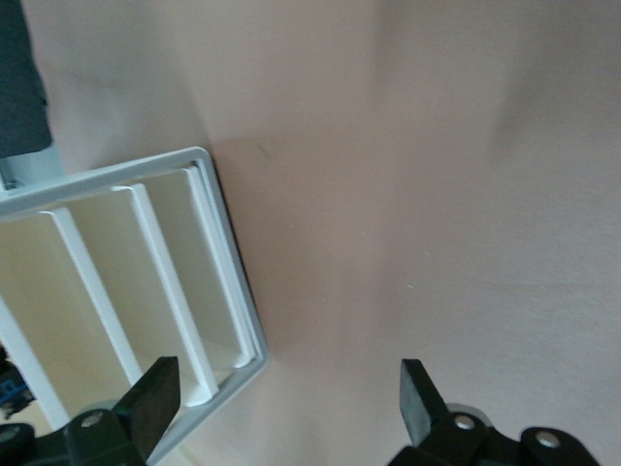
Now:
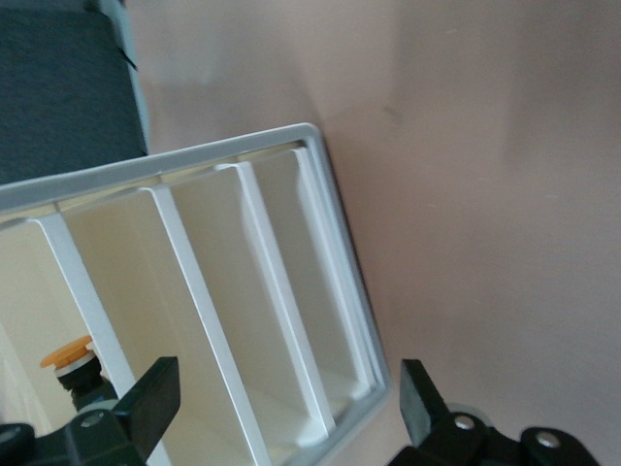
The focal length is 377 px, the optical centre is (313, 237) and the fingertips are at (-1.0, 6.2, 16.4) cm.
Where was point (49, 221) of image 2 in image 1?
out of view
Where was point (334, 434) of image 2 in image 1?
[217, 396]
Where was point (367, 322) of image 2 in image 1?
[248, 306]
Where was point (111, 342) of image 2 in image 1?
[19, 341]
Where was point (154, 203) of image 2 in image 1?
[55, 224]
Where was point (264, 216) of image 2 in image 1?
[157, 229]
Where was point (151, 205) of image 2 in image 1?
[52, 226]
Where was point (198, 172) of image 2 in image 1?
[95, 194]
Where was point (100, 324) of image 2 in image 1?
[9, 327]
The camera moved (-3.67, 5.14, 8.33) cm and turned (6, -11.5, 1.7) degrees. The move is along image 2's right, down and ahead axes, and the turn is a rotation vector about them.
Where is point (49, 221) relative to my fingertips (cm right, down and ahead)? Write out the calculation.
Same point in image 1: out of view, so can't triangulate
Estimated depth ~ 21.6 cm
Right of the camera ~ -15.3 cm
Down from the camera ~ -0.9 cm
From the fingertips = (right, down, depth) - fingertips = (-15.3, -0.9, 21.6) - (-1.0, 6.2, 16.4) = (-14.3, -7.1, 5.2) cm
Between the fingers? no
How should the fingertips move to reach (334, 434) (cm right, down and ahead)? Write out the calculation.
Same point in image 1: (217, 396)
Lens distortion: small
Corrected for the turn = (217, 396) rotated by (-6, 11.5, -1.7) degrees = (297, 441)
Shift in x = 297 - 334 = -37 px
Pixels from centre = 297 - 313 = -16 px
Depth = (focal length * move right - pixels from centre * move ahead) / shift = (377 * (-3.67) - (-16) * 8.33) / (-37) = (-1383.59 - (-133.28)) / (-37) = -1250.31 / (-37) = 33.8 cm
Right of the camera = (x - centre x) * depth / focal length = (334 - 313) * 33.8 / 377 = 1.9 cm
Down from the camera = (y - centre y) * depth / focal length = (434 - 237) * 33.8 / 377 = 17.7 cm
From the fingertips = (right, down, depth) - fingertips = (1.9, 17.7, 33.8) - (-1.0, 6.2, 16.4) = (2.9, 11.5, 17.4) cm
Between the fingers? no
